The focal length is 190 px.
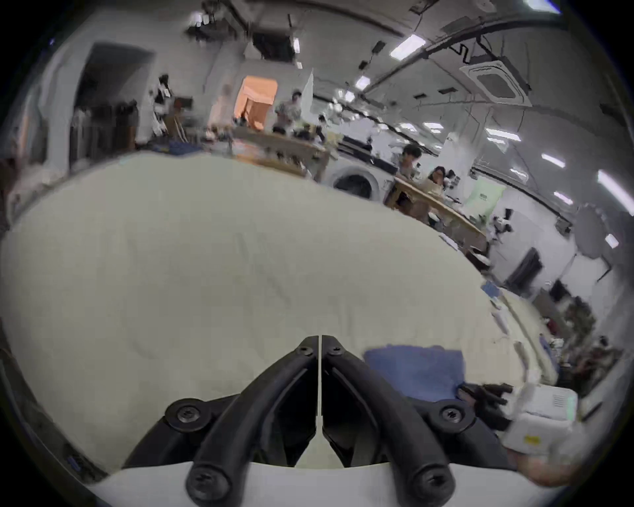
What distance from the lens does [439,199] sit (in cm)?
207.5

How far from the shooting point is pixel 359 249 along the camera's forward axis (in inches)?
18.58

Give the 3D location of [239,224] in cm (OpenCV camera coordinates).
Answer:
(-16.2, -6.2, 36.9)

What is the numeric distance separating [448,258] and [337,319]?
0.775 meters

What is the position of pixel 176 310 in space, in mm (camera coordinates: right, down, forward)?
(-167, 67, 176)

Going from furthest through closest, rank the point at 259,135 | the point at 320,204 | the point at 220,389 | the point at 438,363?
the point at 259,135 > the point at 320,204 > the point at 438,363 > the point at 220,389

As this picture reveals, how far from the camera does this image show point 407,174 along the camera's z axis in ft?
6.906

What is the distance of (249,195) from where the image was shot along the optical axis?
1.682 ft

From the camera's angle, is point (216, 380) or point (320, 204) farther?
point (320, 204)

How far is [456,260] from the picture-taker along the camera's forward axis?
2.618ft

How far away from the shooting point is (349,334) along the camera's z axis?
248 mm

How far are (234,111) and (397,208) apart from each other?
590.5cm

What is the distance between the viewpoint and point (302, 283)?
0.980 feet

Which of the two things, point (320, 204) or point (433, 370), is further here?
point (320, 204)

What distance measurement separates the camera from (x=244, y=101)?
452.0 centimetres

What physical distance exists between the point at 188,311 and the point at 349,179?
4.863 ft

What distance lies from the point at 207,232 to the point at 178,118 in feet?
15.395

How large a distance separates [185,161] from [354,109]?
839.7cm

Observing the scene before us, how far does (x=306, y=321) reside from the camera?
24.1 centimetres

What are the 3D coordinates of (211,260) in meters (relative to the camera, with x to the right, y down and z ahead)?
(-0.163, 0.010, 0.260)

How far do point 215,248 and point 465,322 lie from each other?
600mm

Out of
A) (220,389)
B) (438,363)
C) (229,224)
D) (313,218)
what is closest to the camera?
(220,389)

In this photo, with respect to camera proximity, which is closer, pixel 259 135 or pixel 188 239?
pixel 188 239
